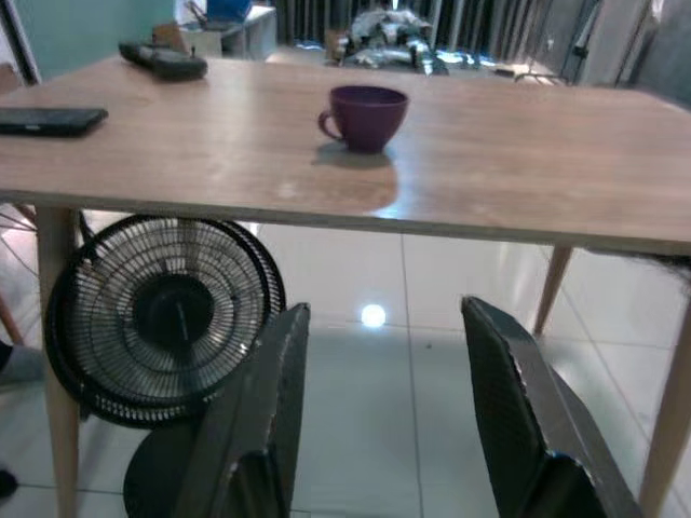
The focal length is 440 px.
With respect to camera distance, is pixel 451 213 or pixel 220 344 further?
pixel 220 344

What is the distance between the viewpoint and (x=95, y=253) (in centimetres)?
61.0

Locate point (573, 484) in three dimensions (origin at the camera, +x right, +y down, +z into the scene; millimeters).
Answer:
(32, 32, 63)

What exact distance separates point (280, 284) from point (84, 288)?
0.886ft

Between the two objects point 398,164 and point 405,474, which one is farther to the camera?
point 405,474

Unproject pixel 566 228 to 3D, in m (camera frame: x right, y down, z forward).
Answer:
(0.224, -0.031, 0.456)

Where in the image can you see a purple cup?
(365,116)

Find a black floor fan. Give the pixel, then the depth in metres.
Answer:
(162,325), 0.643 metres

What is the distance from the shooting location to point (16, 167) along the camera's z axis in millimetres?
485

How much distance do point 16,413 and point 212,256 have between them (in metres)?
0.616

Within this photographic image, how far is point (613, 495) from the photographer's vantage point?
2.40 inches

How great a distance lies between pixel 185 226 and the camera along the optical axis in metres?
0.635

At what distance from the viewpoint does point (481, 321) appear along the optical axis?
0.295 feet

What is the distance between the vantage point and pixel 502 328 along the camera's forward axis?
84mm

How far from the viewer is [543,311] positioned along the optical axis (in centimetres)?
124.7

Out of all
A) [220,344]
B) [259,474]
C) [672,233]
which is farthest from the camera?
[220,344]

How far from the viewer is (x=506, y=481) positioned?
77 mm

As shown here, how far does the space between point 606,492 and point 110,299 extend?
67.8 centimetres
